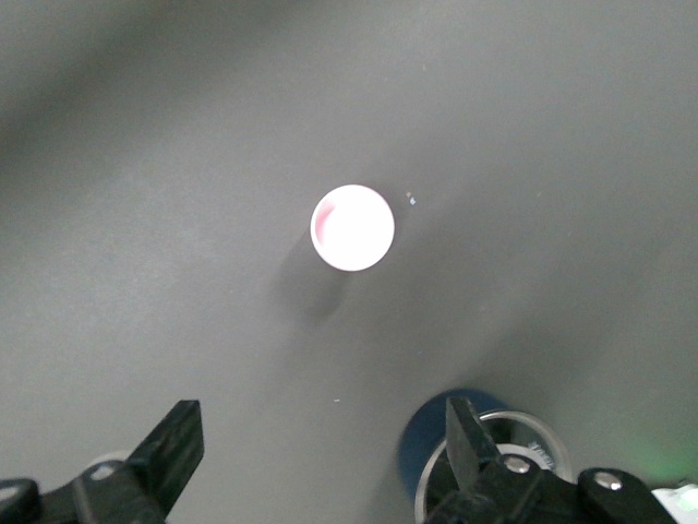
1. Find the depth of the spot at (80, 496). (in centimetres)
The spot at (80, 496) appears at a camera distance of 9.7 cm.
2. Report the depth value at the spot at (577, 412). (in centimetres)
The distance from the camera to the spot at (577, 412) is 54.7 cm.
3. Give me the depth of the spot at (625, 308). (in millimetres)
Along the camera's viewing axis, the spot at (625, 308) is 553 mm out.
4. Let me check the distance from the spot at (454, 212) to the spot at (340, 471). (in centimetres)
Measured in 3D, the distance from the spot at (454, 212) to the spot at (340, 471) is 32.6 cm.
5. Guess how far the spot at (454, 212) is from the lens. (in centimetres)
Seen from the camera, the spot at (454, 212) lies at a depth of 49.3 cm.
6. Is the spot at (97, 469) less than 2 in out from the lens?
no
